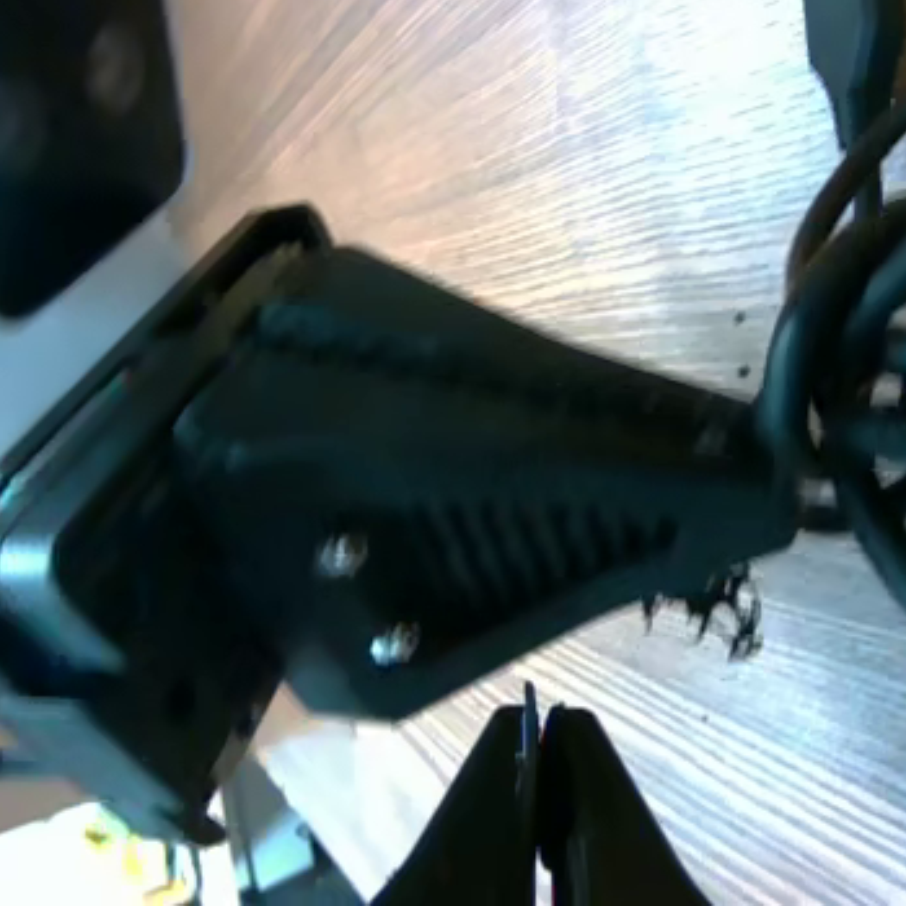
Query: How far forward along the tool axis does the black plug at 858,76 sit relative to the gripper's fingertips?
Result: 10.4 cm
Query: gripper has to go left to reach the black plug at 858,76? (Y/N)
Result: N
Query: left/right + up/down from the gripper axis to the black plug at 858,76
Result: right 5.9 cm, up 6.8 cm
